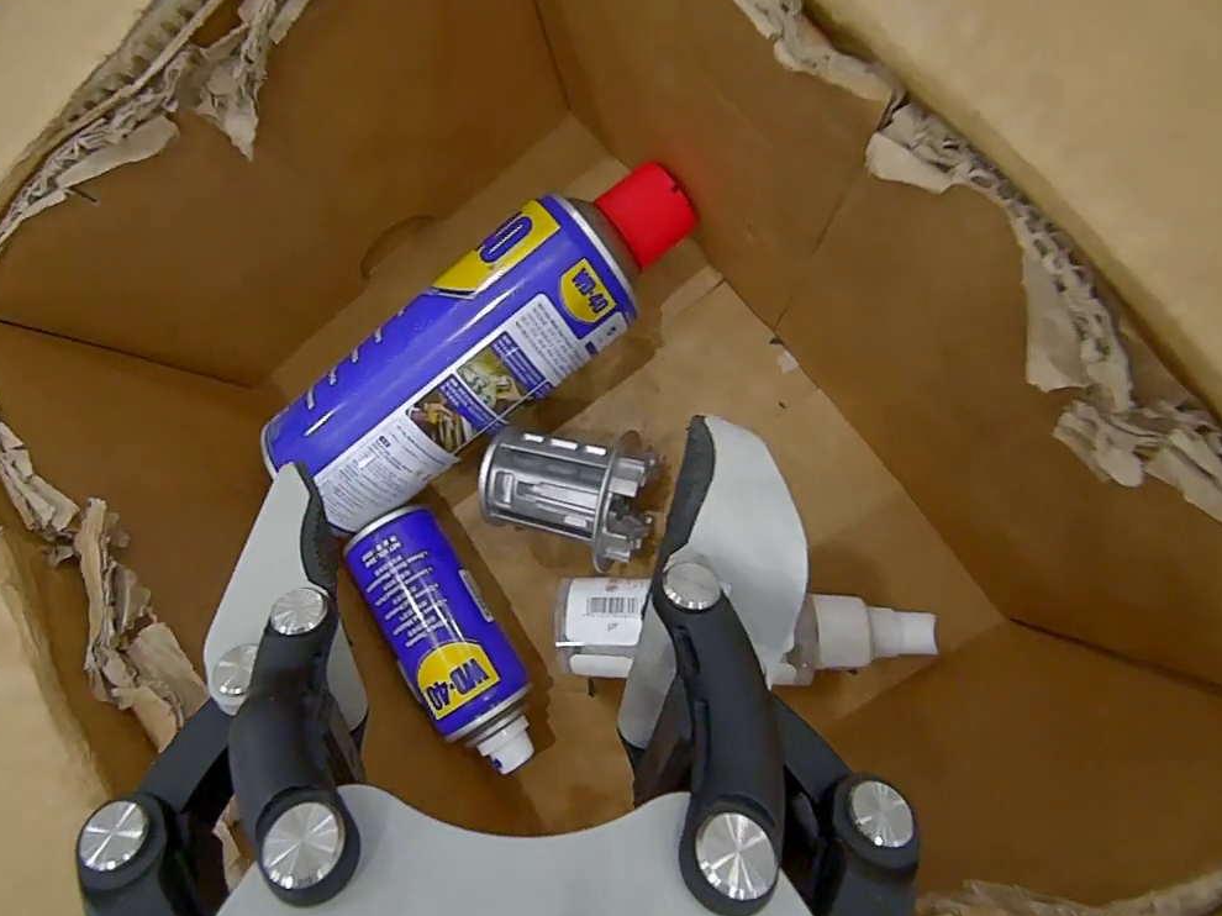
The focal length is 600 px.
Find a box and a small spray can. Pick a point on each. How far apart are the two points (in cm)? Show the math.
Box: pixel (652, 62), depth ≈ 17.3 cm
Small spray can: pixel (441, 624), depth ≈ 24.4 cm
Offset in the image plane ≈ 20.1 cm
Depth offset = 24.4 − 17.3 = 7.1 cm
Total distance = √(offset in the image plane² + depth offset²) = √(20.1² + 7.1²) = 21.3 cm
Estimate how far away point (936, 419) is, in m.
0.170
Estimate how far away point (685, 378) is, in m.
0.264
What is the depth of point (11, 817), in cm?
14.6
